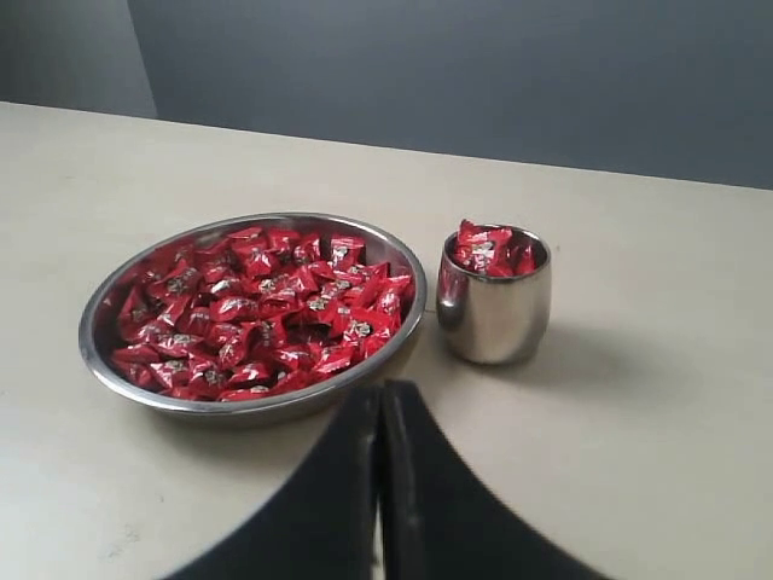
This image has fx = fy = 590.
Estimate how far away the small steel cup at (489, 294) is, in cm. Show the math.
True size ~ 7.1 cm
Edge pixels: (436, 294), (550, 294)
Size in pixels = 550 - 436 = 114 px
Depth = focal length * true size / size in pixels = 590 * 7.1 / 114 = 36.7 cm
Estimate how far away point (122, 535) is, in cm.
30.2
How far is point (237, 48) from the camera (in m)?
1.096
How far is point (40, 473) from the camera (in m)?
0.338
